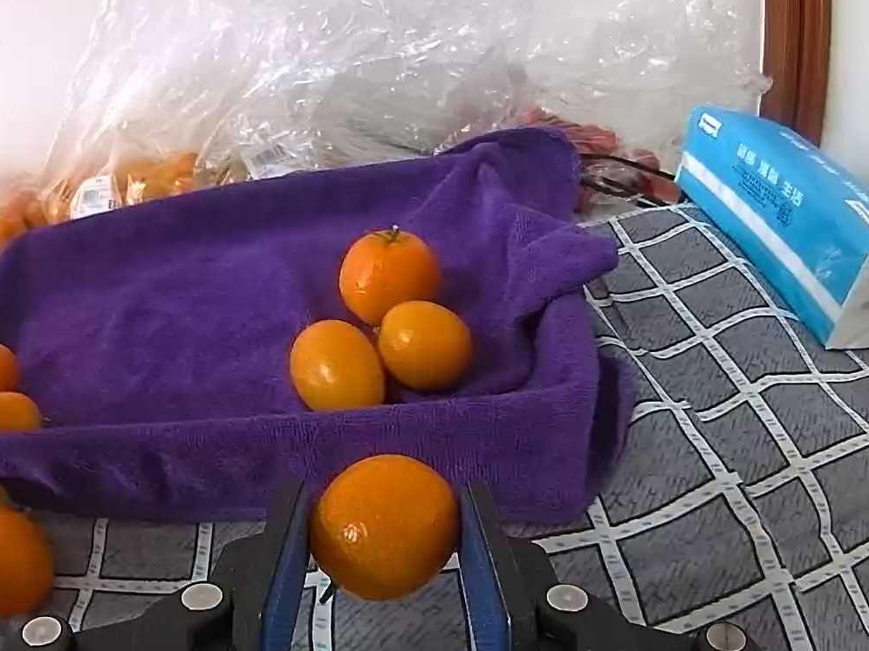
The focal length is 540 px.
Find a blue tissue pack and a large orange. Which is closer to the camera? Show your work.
Blue tissue pack: pixel (769, 173), depth ≈ 20.1 cm
Large orange: pixel (386, 527), depth ≈ 10.4 cm
Compare the depths: 10.4 < 20.1
Answer: large orange
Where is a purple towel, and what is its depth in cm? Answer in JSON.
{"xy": [153, 322], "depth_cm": 25.9}
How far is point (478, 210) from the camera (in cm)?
27.1
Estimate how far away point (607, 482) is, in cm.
15.9
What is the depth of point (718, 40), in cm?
28.9
